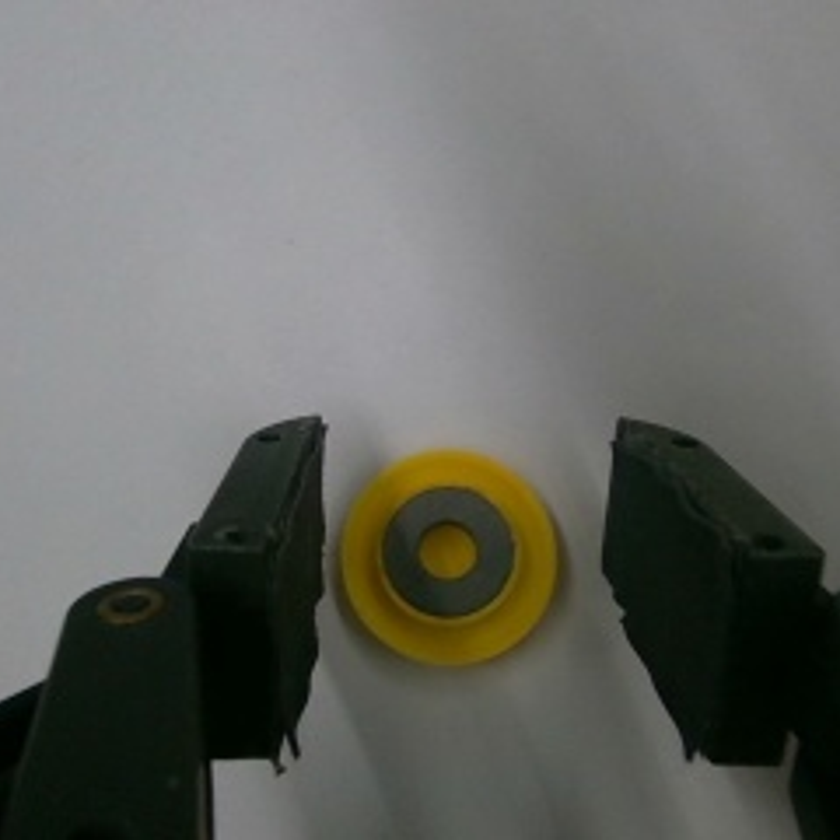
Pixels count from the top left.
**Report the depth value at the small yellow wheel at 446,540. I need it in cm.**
About 11.0 cm

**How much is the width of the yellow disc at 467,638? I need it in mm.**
About 30 mm

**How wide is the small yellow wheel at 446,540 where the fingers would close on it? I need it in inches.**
About 1.2 in

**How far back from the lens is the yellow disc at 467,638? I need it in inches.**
About 4.1 in

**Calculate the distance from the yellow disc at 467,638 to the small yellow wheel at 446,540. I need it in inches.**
About 0.5 in

